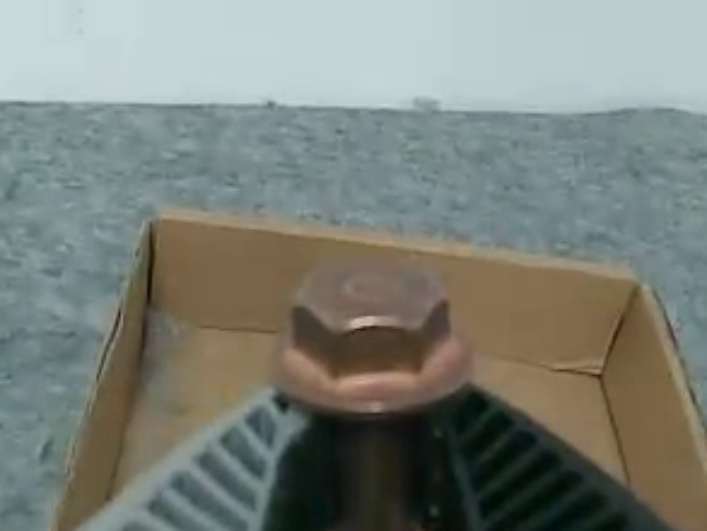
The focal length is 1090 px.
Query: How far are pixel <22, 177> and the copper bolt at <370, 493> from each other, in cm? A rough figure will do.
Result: 35 centimetres.
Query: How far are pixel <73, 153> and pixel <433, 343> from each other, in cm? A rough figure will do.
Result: 37 centimetres.
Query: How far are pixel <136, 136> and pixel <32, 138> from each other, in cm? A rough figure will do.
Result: 4 centimetres.
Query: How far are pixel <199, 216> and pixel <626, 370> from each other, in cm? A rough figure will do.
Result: 15 centimetres.
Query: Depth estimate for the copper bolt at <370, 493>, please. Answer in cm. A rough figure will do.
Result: 12 centimetres.
